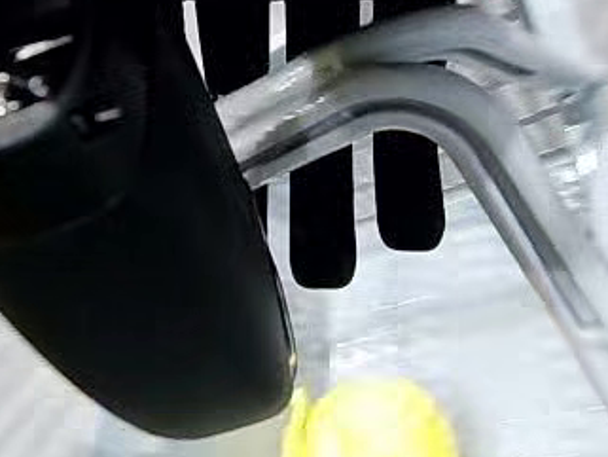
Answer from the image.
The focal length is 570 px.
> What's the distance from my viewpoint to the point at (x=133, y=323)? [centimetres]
6.8 centimetres
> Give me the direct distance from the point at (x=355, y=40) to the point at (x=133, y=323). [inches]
2.1 inches
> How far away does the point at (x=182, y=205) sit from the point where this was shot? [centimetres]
6.2 centimetres
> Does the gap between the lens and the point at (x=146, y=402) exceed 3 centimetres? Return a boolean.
true
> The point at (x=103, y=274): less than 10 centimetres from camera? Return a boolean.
true
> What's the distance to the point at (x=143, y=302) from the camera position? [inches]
2.6 inches
